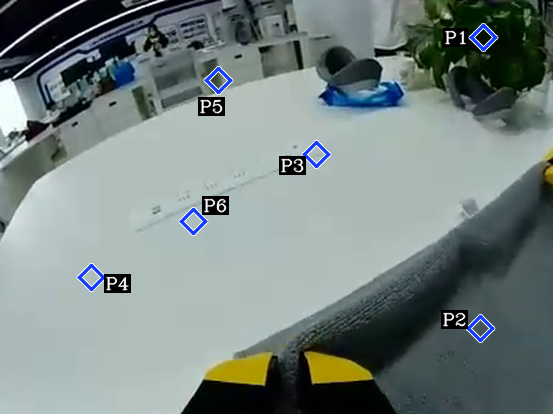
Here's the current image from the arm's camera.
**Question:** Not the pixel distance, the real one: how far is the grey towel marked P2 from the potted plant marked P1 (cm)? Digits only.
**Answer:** 57

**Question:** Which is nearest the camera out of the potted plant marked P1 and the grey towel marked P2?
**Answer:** grey towel

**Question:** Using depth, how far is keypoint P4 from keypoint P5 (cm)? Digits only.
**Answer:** 246

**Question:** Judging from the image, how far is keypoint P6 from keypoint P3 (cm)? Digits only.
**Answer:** 20

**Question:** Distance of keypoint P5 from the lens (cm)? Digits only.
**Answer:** 238

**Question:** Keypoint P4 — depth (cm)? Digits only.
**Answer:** 28

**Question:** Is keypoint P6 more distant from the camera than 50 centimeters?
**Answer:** no

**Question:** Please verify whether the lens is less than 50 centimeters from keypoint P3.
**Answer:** yes

